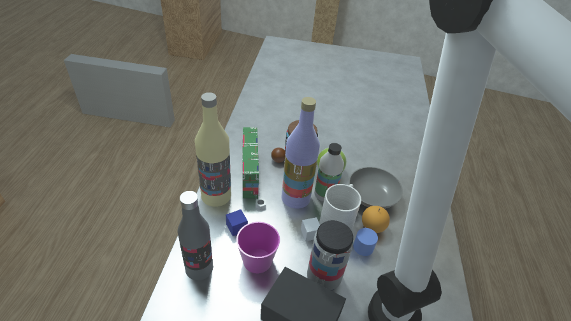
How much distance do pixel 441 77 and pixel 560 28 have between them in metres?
0.14

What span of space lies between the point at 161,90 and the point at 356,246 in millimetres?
1673

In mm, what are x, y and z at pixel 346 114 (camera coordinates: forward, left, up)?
(1289, -205, 154)

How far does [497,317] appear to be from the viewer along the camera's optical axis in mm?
1626

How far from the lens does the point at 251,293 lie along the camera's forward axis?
0.80 meters

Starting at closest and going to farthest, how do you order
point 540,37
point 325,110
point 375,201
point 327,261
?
point 540,37 → point 327,261 → point 375,201 → point 325,110

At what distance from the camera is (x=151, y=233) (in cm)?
180.7

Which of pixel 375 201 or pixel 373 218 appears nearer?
pixel 373 218

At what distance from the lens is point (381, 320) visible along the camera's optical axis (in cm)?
74.6

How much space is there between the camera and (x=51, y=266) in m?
1.65

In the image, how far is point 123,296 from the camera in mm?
1577

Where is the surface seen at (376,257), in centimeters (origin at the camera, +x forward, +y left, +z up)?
(88.9, -21.0, -22.3)

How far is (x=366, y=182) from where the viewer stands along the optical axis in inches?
41.45

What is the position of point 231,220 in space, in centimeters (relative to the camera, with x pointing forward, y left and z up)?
(88.9, 12.5, -13.7)

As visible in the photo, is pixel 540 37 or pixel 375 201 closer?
pixel 540 37

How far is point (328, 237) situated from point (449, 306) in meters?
0.32

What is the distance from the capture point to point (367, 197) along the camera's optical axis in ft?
3.34

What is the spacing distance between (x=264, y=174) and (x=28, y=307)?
1.18 m

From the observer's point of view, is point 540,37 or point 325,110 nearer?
point 540,37

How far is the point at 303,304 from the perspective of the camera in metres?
0.73

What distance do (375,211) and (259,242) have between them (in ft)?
0.92

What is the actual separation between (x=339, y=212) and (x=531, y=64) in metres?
0.55

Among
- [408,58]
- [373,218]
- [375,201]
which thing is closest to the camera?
[373,218]
